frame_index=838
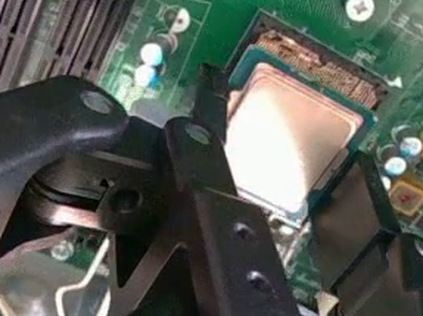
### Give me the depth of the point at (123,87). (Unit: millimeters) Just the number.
166

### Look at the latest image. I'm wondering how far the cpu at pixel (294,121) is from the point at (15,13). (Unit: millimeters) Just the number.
76

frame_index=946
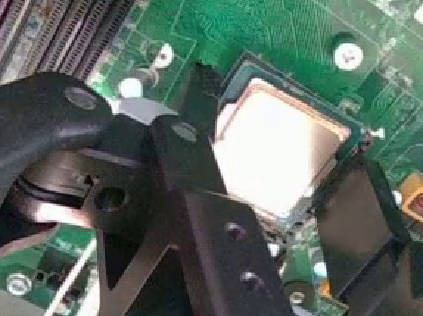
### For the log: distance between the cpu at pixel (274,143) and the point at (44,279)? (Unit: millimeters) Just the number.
85

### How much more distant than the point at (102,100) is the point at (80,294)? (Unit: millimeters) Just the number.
68

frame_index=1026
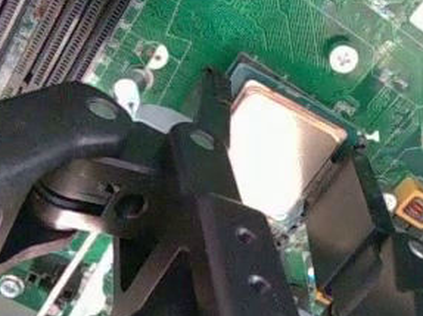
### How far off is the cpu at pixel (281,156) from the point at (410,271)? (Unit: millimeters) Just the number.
50

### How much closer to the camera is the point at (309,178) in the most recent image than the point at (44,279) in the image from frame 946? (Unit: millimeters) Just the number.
27

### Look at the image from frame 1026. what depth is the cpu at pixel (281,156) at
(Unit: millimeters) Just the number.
152

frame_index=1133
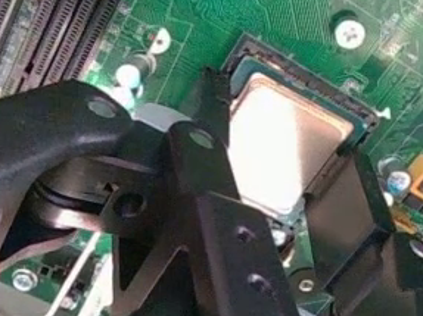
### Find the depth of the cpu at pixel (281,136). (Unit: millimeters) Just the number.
149

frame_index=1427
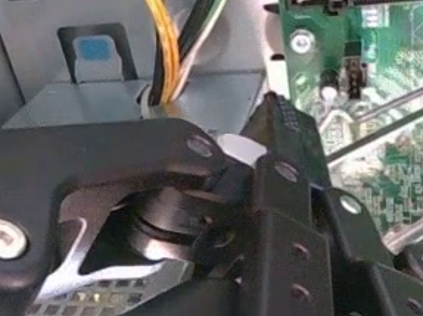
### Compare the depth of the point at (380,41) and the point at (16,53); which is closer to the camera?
point at (380,41)

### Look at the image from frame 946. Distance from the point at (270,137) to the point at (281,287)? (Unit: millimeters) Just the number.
73

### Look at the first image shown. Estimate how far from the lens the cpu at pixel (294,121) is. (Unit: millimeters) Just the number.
151

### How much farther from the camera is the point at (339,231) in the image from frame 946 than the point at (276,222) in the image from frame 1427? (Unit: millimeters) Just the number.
47

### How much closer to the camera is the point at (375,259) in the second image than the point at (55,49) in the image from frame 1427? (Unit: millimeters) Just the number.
95

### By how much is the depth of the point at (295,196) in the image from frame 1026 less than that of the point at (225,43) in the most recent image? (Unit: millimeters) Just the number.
46

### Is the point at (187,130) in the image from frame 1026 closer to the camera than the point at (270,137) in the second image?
yes

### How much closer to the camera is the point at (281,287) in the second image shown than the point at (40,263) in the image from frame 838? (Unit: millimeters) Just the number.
134

